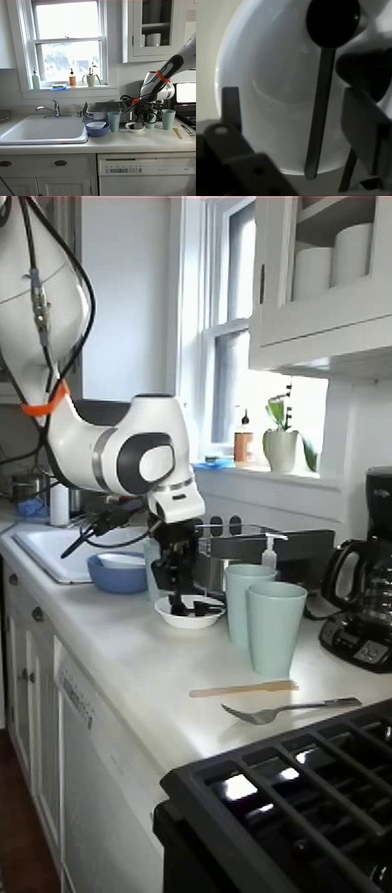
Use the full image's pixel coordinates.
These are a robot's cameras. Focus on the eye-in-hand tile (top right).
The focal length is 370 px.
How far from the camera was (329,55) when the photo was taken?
0.744 feet

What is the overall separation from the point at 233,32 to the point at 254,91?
0.058 meters

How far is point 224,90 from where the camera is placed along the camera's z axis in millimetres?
157

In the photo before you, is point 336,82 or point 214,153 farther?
point 336,82

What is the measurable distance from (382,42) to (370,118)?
11.6 cm

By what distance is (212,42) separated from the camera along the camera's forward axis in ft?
0.698

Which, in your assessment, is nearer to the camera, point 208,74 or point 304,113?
point 208,74

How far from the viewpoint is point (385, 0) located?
0.233 metres

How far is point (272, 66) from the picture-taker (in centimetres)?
23.3

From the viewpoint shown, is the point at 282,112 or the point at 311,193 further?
the point at 311,193

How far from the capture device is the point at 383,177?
5.45 inches

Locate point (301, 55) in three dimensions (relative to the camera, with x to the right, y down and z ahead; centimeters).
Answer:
(0.4, -2.7, 24.0)

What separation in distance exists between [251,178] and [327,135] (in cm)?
16.8

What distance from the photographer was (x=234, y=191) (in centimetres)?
9.8

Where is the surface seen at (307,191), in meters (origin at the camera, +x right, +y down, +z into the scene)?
(0.009, 0.073, 0.305)

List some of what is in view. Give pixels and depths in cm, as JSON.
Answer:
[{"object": "white bowl", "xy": [273, 74], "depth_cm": 23.6}]

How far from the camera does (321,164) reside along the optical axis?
255 millimetres
